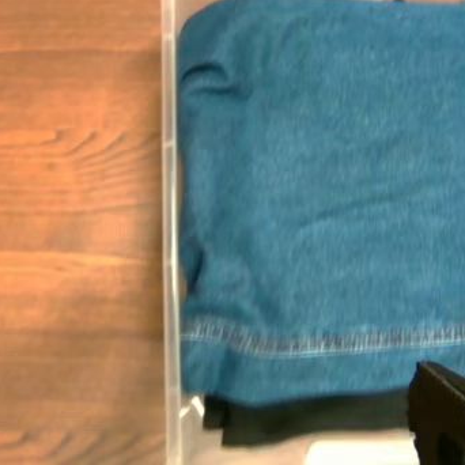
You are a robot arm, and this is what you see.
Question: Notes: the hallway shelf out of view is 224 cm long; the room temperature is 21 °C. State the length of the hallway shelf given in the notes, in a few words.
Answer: 224 cm

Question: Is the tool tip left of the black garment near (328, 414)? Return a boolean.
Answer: true

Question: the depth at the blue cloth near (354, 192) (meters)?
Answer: 0.32m

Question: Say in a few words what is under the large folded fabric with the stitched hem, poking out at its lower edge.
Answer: Black fabric

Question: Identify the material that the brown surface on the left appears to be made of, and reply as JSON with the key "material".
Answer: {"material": "wood"}

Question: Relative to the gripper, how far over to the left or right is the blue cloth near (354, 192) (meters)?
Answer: right 0.11m

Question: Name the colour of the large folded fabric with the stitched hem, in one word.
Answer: Blue

